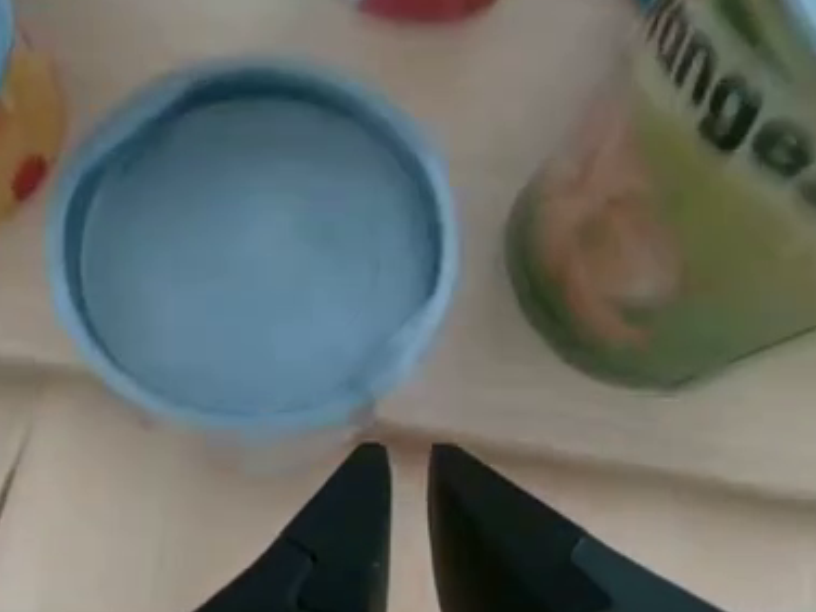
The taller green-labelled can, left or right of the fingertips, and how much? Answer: 0.046 m right
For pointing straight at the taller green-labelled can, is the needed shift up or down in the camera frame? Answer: Up
